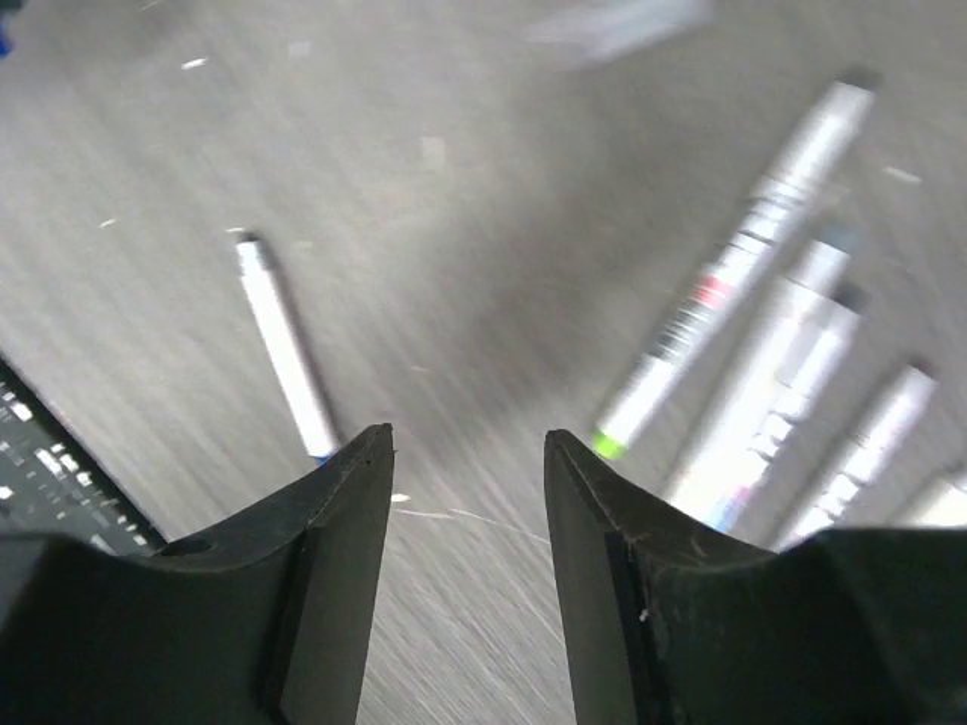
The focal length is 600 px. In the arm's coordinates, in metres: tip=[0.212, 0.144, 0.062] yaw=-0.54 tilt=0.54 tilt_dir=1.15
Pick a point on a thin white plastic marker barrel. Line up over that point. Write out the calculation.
Thin white plastic marker barrel: pixel (736, 414)
Going straight down, the gripper lands at: (481, 366)
Gap right in the image: about 0.084 m
Gap up in the image: about -0.012 m
Image right, in the arm's axes = (cos(yaw), sin(yaw)) = (cos(-0.54), sin(-0.54)) = (0.858, -0.514)
Image up, in the arm's axes = (-sin(yaw), cos(yaw)) = (0.514, 0.858)
Move = gap right * image right + gap up * image up = 0.084 * (0.858, -0.514) + (-0.012) * (0.514, 0.858) = (0.066, -0.053) m
Goal = tip + move = (0.212, 0.144) + (0.066, -0.053) = (0.278, 0.091) m
Length of the move = sqrt(0.066^2 + (-0.053)^2) = 0.085 m
Lined up already (within 0.02 m)? 0.085 >= 0.02, so no
